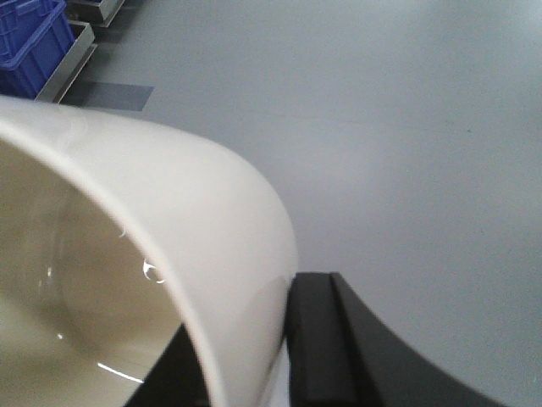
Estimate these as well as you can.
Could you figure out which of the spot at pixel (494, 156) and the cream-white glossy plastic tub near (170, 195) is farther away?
spot at pixel (494, 156)
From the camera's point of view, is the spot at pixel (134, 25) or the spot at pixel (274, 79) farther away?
spot at pixel (134, 25)
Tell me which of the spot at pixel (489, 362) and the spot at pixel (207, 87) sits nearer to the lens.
spot at pixel (489, 362)
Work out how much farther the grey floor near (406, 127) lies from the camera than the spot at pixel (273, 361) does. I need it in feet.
4.8
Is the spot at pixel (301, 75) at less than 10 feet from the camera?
yes
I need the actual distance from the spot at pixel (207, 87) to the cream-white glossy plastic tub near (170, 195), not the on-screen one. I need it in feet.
5.7
